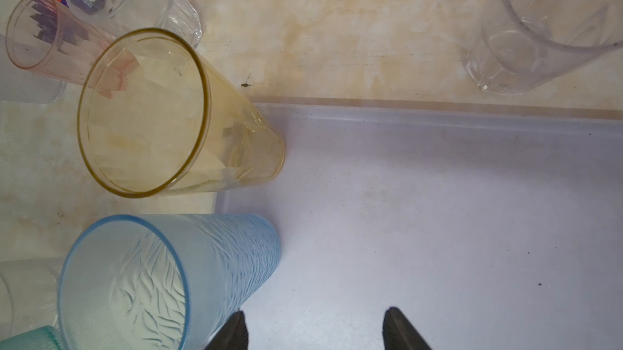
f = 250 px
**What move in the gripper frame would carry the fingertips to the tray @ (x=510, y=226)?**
6.4 in right, 1.5 in down and 4.1 in forward

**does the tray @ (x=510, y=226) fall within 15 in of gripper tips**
yes

